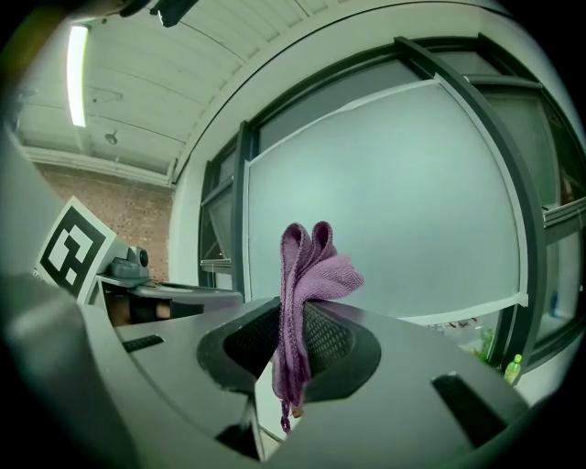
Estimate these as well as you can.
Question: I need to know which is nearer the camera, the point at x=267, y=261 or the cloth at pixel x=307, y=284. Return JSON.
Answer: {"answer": "cloth at pixel x=307, y=284"}

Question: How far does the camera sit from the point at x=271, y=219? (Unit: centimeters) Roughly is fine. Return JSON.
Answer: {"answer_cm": 96}

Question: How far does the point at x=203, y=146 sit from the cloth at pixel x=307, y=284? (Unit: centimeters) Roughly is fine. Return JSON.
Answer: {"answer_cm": 222}

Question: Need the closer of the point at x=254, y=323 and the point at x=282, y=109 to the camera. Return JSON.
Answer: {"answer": "point at x=254, y=323"}

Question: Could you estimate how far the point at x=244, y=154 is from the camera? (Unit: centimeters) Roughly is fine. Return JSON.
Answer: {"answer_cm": 119}

